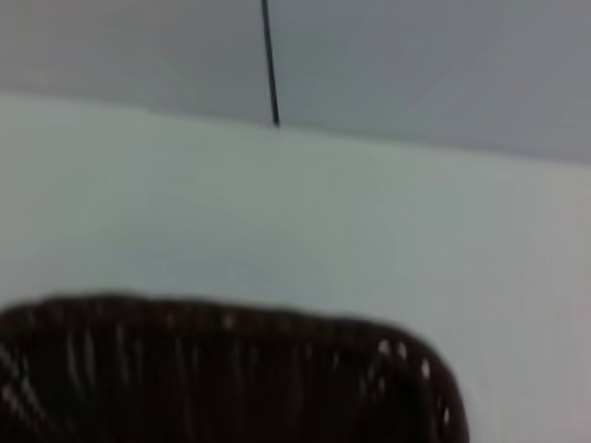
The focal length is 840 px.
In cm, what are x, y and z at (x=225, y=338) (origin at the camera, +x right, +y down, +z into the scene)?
(-2.8, 4.7, 33.6)

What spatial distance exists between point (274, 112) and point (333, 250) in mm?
104

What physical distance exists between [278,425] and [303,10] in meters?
0.212

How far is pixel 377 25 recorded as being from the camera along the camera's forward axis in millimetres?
437

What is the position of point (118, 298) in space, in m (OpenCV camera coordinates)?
(-0.072, 0.031, 0.341)

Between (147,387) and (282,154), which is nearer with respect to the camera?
(147,387)

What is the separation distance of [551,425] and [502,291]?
75mm

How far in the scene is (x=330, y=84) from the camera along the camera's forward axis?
19.09 inches

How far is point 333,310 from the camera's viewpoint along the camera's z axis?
18.02 inches

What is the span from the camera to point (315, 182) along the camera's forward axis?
0.510 meters

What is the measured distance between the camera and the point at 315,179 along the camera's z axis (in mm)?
511

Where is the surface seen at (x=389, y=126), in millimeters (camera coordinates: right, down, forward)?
(55, -56, 505)

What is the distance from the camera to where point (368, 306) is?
1.503 ft

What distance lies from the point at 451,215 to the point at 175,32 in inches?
7.49

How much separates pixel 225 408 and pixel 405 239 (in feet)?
0.529

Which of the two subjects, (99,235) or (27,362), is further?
(99,235)

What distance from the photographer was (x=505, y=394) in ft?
1.394

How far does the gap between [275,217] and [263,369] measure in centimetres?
16.2

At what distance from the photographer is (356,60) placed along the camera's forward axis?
46.3cm

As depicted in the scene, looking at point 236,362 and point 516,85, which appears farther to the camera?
point 516,85

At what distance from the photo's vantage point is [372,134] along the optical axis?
1.701ft
